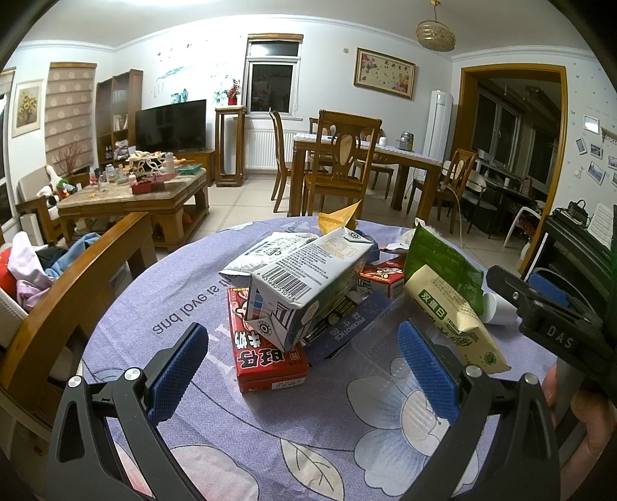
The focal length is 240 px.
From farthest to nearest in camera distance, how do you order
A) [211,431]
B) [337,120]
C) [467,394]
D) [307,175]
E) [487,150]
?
[487,150], [307,175], [337,120], [211,431], [467,394]

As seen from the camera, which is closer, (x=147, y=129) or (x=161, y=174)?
(x=161, y=174)

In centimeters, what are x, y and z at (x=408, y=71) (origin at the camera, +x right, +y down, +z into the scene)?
(161.4, -286.1, 254.4)

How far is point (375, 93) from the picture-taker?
2.80 metres

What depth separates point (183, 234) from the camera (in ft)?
5.24

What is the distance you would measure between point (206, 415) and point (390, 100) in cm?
392.2

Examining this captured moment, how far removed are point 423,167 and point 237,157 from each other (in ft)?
7.62

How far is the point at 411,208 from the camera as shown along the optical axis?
9.581 ft

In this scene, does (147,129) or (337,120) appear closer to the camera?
(337,120)

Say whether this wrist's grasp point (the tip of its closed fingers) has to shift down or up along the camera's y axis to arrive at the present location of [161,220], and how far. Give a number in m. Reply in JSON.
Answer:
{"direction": "up", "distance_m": 0.297}

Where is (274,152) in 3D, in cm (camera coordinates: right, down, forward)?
(-42.4, -153.8, 324.2)

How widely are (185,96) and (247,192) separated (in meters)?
1.90

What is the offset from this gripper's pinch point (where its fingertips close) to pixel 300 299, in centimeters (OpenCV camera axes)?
(-0.1, -1.2, 0.3)

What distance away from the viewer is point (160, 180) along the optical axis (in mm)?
1444

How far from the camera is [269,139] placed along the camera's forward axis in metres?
3.12

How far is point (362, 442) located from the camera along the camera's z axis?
5.13 inches

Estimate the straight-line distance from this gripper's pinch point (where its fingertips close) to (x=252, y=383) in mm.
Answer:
66

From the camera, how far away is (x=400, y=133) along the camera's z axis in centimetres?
310.8

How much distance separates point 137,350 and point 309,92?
3654 mm

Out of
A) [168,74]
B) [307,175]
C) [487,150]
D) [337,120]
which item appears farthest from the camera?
[487,150]

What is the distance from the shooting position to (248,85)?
2.76m

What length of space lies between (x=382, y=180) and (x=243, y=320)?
3654mm

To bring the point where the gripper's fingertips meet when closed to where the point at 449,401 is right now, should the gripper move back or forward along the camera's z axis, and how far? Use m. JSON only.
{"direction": "back", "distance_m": 0.069}

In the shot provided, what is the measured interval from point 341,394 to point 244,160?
3.36m

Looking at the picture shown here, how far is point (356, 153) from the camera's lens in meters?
1.63

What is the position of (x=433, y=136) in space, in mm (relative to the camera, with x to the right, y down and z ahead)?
(1908, -1780, 2795)

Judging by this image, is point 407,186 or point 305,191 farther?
point 407,186
